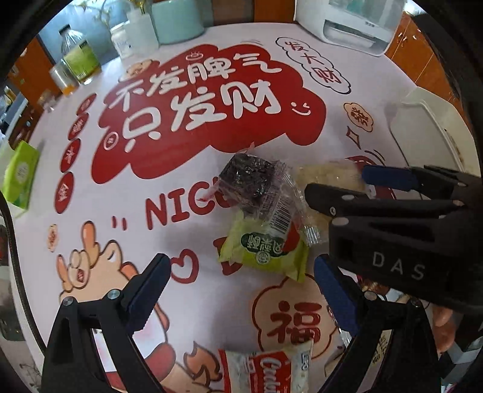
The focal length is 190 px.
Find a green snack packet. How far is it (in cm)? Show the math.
Location: (249, 245)
Opposite edges: (228, 235), (307, 256)
Size in pixels = sqrt((307 - 228)**2 + (256 - 235)**2) = 82 px
True size ~ 6.5 cm
Depth = focal length * true size / size in pixels = 190 * 6.5 / 82 = 15.1 cm
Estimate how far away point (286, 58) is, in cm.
24.4
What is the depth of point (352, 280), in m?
0.077
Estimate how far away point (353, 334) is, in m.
0.055
